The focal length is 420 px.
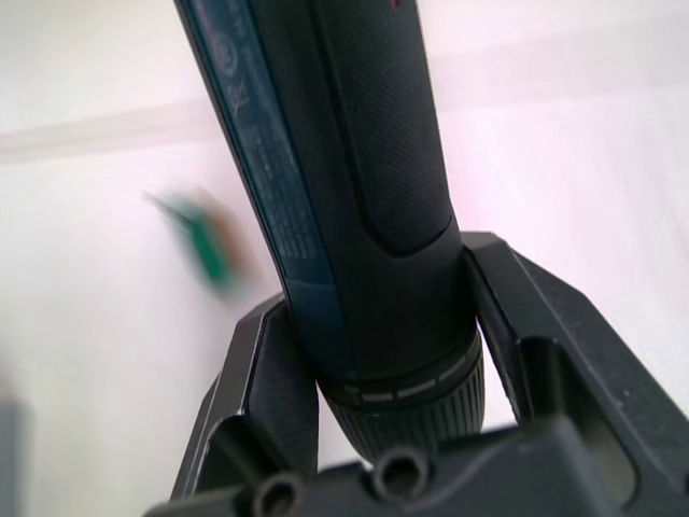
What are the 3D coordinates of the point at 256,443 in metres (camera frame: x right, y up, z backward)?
(-0.013, -0.028, -0.063)

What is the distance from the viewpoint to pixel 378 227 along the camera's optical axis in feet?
0.21

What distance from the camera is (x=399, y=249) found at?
0.220 feet

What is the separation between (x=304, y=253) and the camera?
6.7cm

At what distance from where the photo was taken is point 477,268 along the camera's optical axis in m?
0.07

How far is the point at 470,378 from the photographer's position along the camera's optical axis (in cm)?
8.4

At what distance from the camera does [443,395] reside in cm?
8.0

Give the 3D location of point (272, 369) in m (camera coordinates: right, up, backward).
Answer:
(-0.012, -0.019, -0.072)

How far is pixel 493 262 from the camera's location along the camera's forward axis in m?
0.07

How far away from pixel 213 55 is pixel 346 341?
0.05 meters

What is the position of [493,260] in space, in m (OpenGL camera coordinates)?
(0.026, -0.001, -0.074)

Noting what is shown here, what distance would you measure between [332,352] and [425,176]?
3.4 centimetres

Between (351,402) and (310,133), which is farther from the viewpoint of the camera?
(351,402)

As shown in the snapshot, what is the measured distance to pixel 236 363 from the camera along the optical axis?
0.07 metres

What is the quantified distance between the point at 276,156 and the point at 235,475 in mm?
46

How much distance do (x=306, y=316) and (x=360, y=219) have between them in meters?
0.02

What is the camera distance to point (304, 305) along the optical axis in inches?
2.89

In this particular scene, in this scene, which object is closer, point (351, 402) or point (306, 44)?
point (306, 44)

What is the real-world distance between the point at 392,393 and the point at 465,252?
2.9 cm
